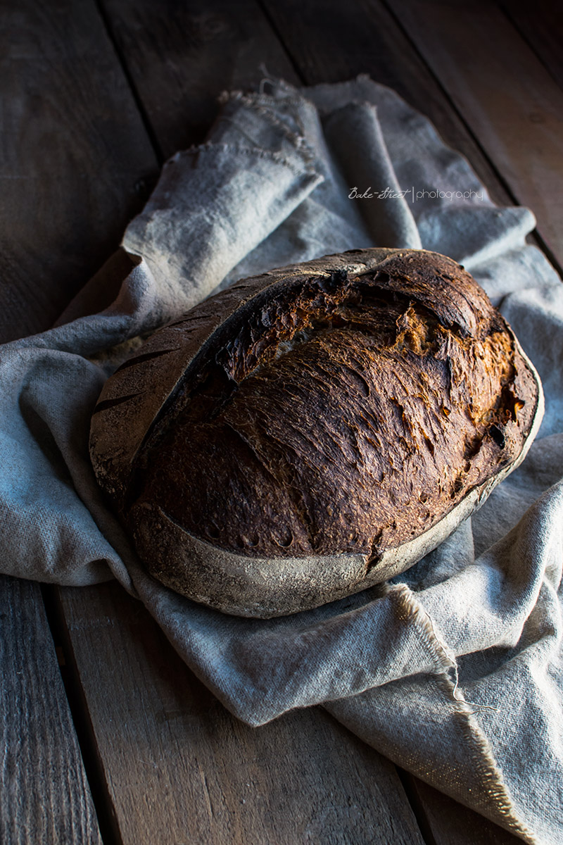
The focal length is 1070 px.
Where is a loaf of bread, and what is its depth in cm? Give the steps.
Pixel: (313, 427)
Endpoints: (117, 512), (516, 339)
Size in the image = sqrt((516 - 117)^2 + (512 - 339)^2) = 435 px
True size ≈ 24.0 cm
Distance = focal length * true size / size in the image = 1070 * 24.0 / 435 = 59.0 cm
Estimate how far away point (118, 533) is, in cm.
59.8
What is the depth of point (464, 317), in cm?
64.5
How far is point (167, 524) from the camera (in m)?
0.562
